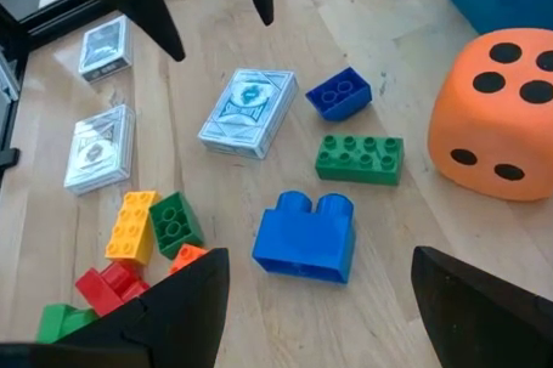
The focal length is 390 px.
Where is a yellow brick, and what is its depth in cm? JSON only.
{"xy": [131, 242], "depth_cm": 32.7}
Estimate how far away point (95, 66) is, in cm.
48.9
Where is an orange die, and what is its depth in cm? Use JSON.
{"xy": [524, 84], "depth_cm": 21.7}
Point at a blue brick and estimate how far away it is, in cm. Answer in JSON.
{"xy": [305, 241], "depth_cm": 26.4}
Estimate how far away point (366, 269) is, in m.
0.27
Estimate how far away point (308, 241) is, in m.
0.26
